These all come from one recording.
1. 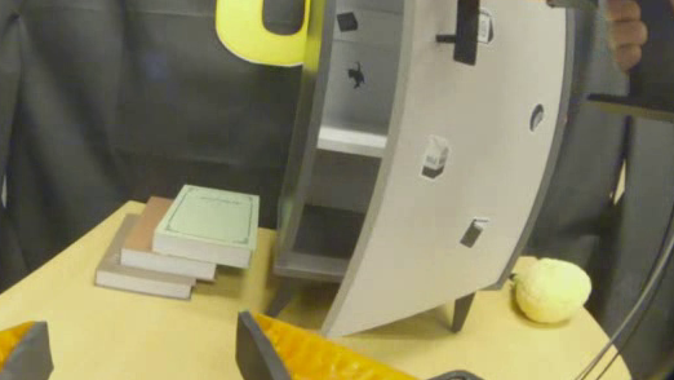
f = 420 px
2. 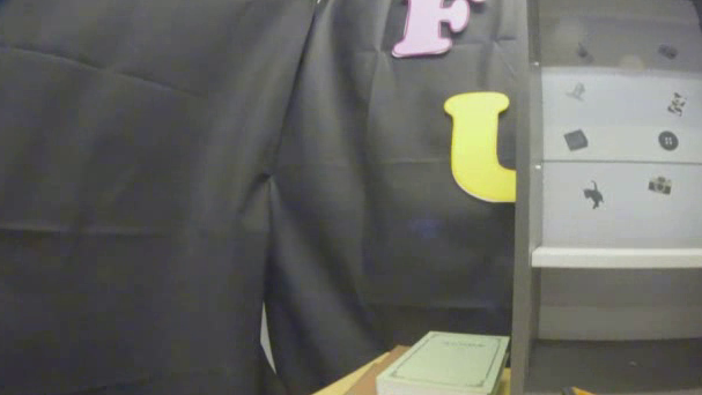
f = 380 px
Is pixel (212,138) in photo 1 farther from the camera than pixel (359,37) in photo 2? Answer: No.
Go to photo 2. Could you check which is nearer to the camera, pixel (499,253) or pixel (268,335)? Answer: Pixel (499,253).
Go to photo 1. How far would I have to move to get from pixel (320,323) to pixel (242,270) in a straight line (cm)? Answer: 20.7 centimetres.
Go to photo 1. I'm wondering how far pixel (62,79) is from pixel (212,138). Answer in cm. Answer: 42.4 centimetres.
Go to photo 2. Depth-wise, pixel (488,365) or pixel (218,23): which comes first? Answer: Pixel (488,365).
